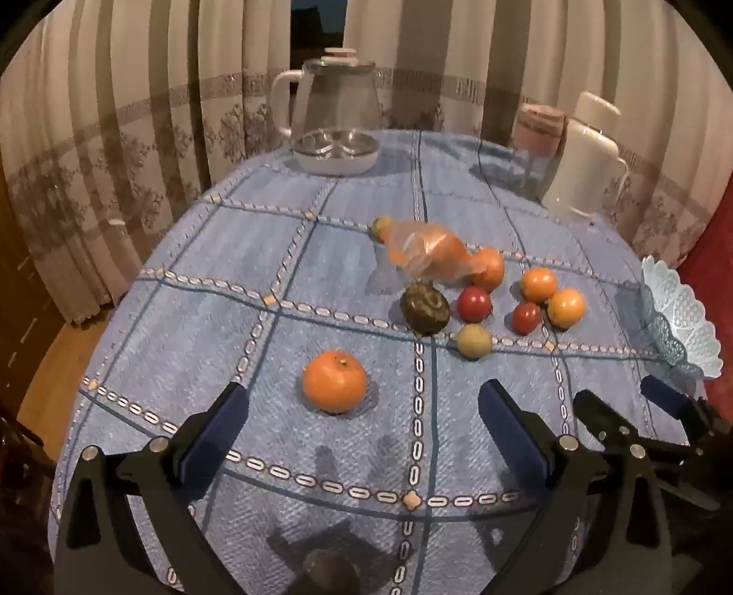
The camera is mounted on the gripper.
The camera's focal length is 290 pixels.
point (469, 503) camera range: 13.0 centimeters.
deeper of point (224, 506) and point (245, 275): Point (245, 275).
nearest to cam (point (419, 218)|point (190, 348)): Point (190, 348).
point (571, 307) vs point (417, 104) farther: Point (417, 104).
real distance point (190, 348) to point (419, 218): 28.4 centimeters.
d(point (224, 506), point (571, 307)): 31.4 centimeters.
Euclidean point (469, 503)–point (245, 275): 25.2 centimeters.
